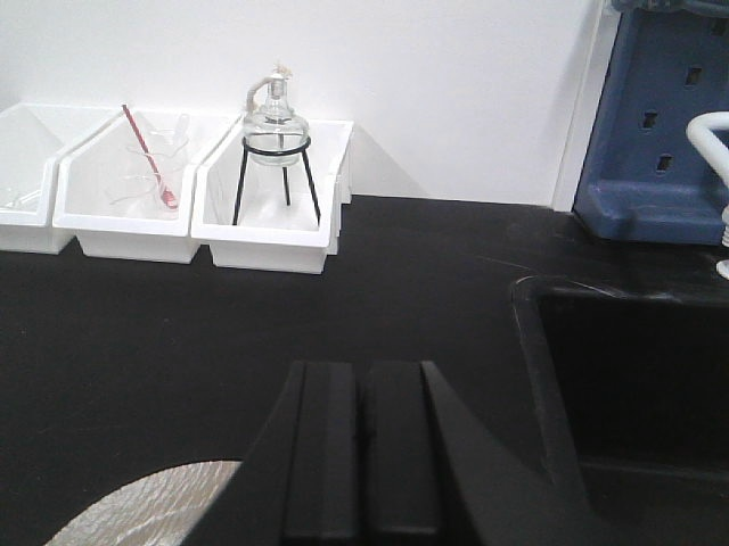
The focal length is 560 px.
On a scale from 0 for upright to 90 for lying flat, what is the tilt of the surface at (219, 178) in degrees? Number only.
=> 7
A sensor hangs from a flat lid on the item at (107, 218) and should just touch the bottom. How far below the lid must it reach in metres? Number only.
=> 0.103
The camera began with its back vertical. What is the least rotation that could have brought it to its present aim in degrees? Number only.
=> 35
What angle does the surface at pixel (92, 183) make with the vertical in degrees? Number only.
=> 12
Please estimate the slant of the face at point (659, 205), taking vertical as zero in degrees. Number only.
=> 87
